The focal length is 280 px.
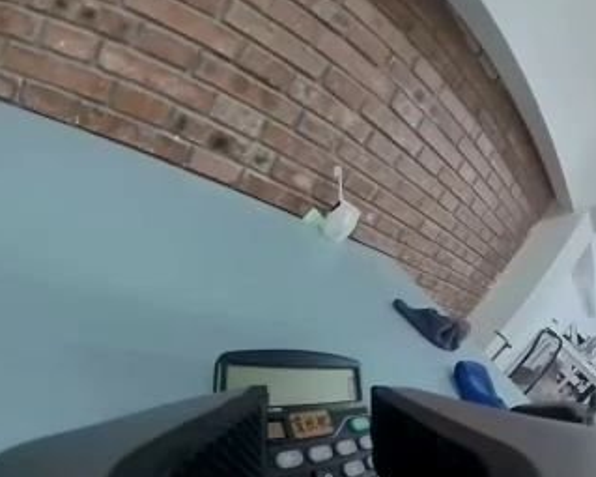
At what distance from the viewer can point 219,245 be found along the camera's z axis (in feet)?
1.240

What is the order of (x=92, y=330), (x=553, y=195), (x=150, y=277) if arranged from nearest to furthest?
(x=92, y=330)
(x=150, y=277)
(x=553, y=195)

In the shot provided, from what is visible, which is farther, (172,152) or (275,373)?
(172,152)

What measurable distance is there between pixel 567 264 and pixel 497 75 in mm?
1207

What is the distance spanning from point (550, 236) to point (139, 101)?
1815mm

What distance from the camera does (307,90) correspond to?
58.7 cm

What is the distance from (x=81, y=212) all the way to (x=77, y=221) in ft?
0.075

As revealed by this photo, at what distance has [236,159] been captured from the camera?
0.608 m

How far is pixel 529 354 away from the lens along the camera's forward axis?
1.535m

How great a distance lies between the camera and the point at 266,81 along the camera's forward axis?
551 mm

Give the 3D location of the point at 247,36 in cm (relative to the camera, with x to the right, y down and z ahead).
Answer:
(-10.3, -40.1, 49.6)

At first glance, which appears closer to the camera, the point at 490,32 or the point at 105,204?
the point at 105,204

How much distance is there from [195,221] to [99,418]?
0.306m

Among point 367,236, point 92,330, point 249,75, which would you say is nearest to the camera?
point 92,330

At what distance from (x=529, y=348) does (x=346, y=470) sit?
7.267 feet

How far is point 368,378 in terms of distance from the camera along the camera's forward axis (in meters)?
0.282

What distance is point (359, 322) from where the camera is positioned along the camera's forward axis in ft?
1.272

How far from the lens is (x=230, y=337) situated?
0.239 metres

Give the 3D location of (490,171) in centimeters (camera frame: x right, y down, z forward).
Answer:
(71.4, -26.1, 91.3)

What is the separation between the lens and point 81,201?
0.287m

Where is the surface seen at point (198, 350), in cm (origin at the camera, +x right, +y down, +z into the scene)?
(-7.9, 8.8, 20.8)

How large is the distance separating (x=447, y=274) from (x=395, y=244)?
406 millimetres

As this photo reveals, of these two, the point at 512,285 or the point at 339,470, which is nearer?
the point at 339,470
